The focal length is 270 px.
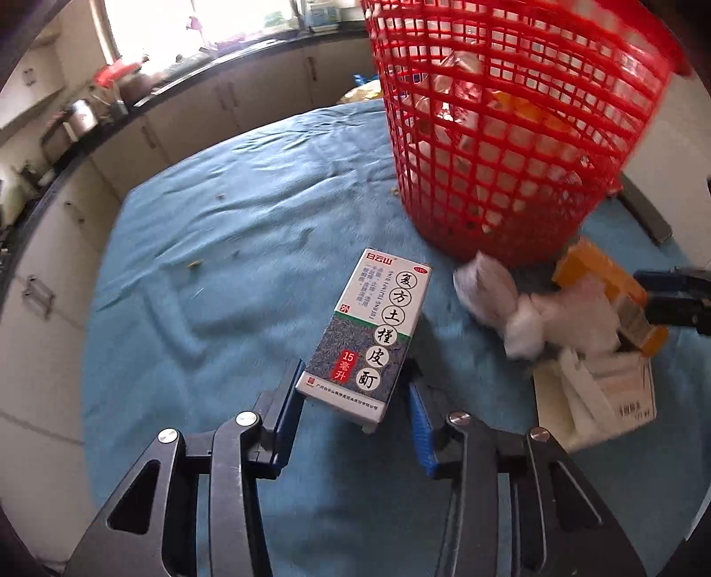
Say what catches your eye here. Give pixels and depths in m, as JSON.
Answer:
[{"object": "red basket", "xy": [511, 133], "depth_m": 0.077}, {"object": "small medicine box", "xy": [368, 332], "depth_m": 0.105}, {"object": "blue-covered bench", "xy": [221, 267], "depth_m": 0.182}]

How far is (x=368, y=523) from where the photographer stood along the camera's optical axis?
0.094m

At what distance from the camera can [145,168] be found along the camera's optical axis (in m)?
0.894

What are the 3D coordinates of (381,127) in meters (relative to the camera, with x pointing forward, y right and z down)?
(0.274, 0.032, -0.196)

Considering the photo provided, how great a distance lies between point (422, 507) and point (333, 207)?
0.203 meters

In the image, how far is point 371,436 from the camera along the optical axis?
0.118 metres

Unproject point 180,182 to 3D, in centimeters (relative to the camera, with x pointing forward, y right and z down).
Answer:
(26.5, -21.2, -13.9)

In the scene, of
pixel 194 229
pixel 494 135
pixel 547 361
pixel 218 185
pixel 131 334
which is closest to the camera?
pixel 494 135

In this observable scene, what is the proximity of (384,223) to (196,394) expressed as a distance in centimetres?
16.8

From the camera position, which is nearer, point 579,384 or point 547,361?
point 579,384

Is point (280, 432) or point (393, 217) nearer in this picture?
point (280, 432)

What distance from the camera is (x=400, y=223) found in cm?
18.7

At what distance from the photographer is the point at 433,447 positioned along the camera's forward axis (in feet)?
0.225

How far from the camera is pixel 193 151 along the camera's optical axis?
960 millimetres

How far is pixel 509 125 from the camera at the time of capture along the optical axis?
7.4 centimetres

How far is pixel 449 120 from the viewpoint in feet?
0.294

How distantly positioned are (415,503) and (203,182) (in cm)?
33.8

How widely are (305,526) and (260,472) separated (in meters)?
0.067
